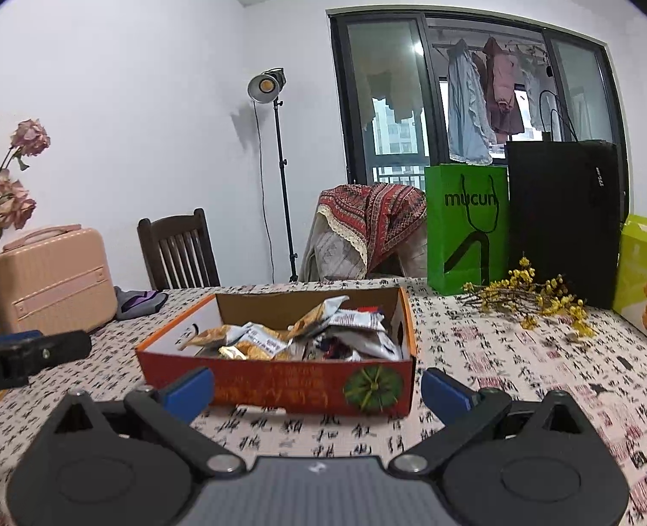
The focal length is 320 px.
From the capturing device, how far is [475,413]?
0.231 feet

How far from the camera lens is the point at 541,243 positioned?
1.731 ft

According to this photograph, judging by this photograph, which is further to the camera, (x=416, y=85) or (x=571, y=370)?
(x=416, y=85)

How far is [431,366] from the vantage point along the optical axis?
0.377 meters

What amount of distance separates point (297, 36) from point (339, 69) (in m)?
0.376

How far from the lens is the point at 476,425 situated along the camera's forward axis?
2.53 inches

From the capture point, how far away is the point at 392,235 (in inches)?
48.37

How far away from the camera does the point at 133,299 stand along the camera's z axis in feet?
2.353

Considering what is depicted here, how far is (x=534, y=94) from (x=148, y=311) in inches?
128.21

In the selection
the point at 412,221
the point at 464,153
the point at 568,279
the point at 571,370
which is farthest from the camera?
the point at 464,153

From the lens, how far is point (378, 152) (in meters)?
2.171

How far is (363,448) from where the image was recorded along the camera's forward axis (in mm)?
252

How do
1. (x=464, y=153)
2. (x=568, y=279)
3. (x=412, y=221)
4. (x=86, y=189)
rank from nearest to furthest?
(x=568, y=279)
(x=86, y=189)
(x=412, y=221)
(x=464, y=153)

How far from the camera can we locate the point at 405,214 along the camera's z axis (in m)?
1.210

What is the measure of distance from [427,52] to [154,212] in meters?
1.978

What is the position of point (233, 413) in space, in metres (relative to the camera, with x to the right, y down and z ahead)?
(-0.100, 0.165, 0.316)

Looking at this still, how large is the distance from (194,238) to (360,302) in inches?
39.64

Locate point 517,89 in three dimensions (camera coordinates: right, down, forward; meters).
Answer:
(1.812, -1.687, 2.257)

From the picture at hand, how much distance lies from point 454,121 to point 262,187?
1.724m

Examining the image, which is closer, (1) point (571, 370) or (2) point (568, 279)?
(1) point (571, 370)

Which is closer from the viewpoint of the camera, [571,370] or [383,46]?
[571,370]

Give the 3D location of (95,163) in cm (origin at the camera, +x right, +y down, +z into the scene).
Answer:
(-69.3, -32.6, 76.2)

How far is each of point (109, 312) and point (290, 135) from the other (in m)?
1.550
